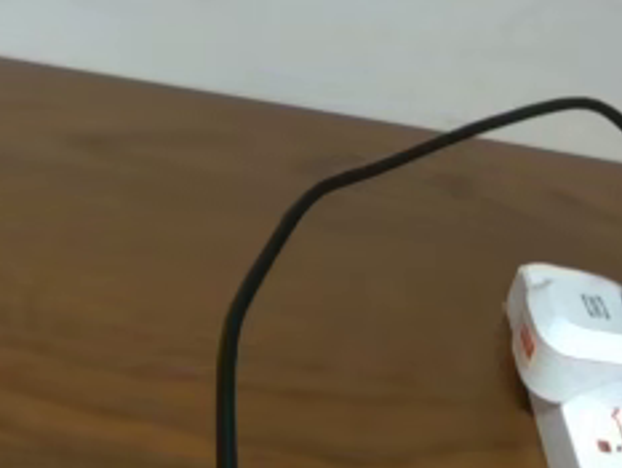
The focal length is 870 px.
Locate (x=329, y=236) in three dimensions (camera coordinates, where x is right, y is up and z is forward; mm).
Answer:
(10, -2, 467)

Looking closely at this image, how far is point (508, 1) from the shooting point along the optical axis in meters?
0.581

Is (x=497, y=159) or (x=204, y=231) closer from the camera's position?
(x=204, y=231)

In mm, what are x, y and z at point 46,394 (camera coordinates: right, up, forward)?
(-102, -62, 334)

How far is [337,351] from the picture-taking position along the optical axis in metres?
0.381

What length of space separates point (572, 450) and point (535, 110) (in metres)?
0.340

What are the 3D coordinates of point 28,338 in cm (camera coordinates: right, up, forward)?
(-11.8, -4.4, 36.1)

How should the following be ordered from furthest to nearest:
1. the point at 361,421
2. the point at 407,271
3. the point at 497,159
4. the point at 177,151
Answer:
1. the point at 497,159
2. the point at 177,151
3. the point at 407,271
4. the point at 361,421

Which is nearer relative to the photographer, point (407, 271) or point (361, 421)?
point (361, 421)

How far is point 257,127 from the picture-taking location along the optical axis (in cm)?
57.4

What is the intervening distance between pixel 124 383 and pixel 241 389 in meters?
0.047

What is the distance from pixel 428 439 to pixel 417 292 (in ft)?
0.330

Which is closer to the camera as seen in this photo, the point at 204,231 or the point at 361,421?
the point at 361,421

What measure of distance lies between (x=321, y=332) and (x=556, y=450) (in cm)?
11.3

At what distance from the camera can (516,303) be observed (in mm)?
381

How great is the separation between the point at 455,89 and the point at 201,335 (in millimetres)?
315

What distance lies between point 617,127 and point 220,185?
305mm

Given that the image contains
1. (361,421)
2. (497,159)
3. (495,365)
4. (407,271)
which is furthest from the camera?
(497,159)

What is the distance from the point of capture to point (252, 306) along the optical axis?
1.325 feet

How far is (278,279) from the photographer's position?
0.424 meters

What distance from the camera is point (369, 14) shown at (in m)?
0.590

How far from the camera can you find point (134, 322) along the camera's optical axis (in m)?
0.379

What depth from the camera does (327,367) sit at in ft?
1.218
